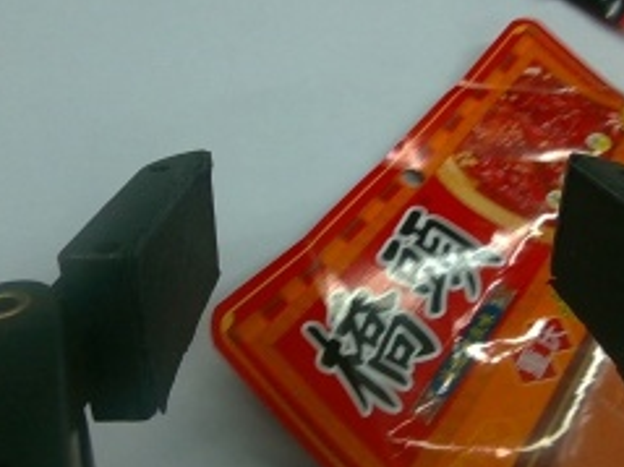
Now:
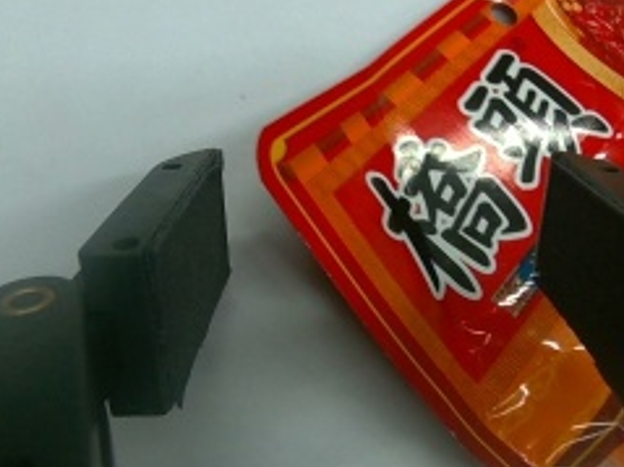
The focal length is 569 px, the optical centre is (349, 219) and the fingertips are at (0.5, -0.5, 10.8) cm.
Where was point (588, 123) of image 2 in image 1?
[484, 257]
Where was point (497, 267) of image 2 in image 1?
[413, 384]
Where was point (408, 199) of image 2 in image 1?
[339, 339]
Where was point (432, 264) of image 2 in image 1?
[360, 389]
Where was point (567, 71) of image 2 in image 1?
[466, 216]
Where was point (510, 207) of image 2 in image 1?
[422, 335]
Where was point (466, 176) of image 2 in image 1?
[385, 314]
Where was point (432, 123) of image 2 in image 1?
[356, 275]
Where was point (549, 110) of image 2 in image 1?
[451, 251]
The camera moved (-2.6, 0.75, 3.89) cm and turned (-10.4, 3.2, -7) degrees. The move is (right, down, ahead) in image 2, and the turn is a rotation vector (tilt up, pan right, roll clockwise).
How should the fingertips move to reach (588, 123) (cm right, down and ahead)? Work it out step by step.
In image 1: (484, 257)
Lens distortion: small
With the camera's turn undone = (484, 257) rotated by (10.4, -3.2, 7) degrees = (452, 168)
Disparity in x = 452 − 588 = -136 px
Pixels from centre = 452 − 349 = 103 px
Depth = (focal length × move right − pixels from centre × move ahead) ÷ disparity = (569 × (-2.6) − 103 × 3.89) ÷ (-136) = (-1479.4 − 400.67) ÷ (-136) = -1880.07 ÷ (-136) = 13.8 cm
Right of the camera = (x − centre x) × depth ÷ focal length = (588 − 349) × 13.8 ÷ 569 = 5.8 cm
Down from the camera = (y − centre y) × depth ÷ focal length = (123 − 219) × 13.8 ÷ 569 = -2.3 cm
From the fingertips = (right, down, depth) − fingertips = (5.8, -2.3, 13.8) − (0.5, -0.5, 10.8) = (5.3, -1.8, 3.0) cm
Between the fingers? no
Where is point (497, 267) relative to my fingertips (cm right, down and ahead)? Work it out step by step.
In image 1: (413, 384)
Lens distortion: small
With the camera's turn undone = (413, 384) rotated by (10.4, -3.2, 7) degrees = (366, 281)
Disparity in x = 366 − 497 = -131 px
Pixels from centre = 366 − 349 = 17 px
Depth = (focal length × move right − pixels from centre × move ahead) ÷ disparity = (569 × (-2.6) − 17 × 3.89) ÷ (-131) = (-1479.4 − 66.13) ÷ (-131) = -1545.53 ÷ (-131) = 11.8 cm
Right of the camera = (x − centre x) × depth ÷ focal length = (497 − 349) × 11.8 ÷ 569 = 3.1 cm
Down from the camera = (y − centre y) × depth ÷ focal length = (267 − 219) × 11.8 ÷ 569 = 1.0 cm
From the fingertips = (right, down, depth) − fingertips = (3.1, 1.0, 11.8) − (0.5, -0.5, 10.8) = (2.6, 1.5, 1.0) cm
Between the fingers? maybe
